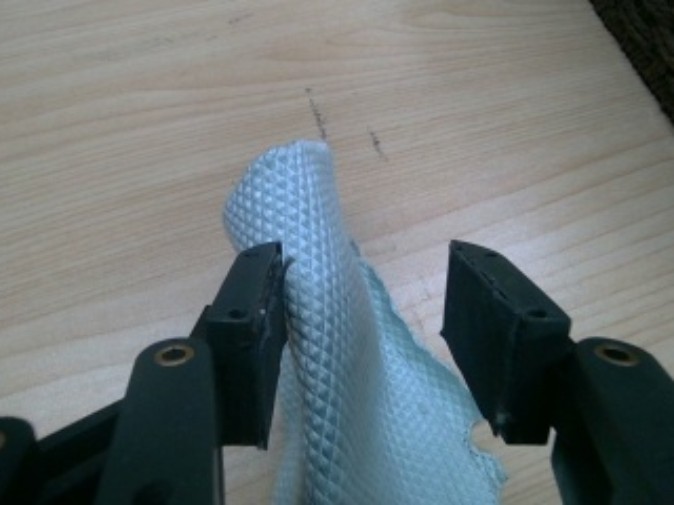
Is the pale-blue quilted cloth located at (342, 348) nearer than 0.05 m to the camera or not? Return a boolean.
False

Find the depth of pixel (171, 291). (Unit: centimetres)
17.1 cm

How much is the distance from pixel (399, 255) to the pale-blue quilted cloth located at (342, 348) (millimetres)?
91 mm

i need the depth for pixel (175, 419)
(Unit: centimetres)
5.6 cm

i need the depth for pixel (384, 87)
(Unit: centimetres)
21.1 cm

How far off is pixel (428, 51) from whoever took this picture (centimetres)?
22.0 cm

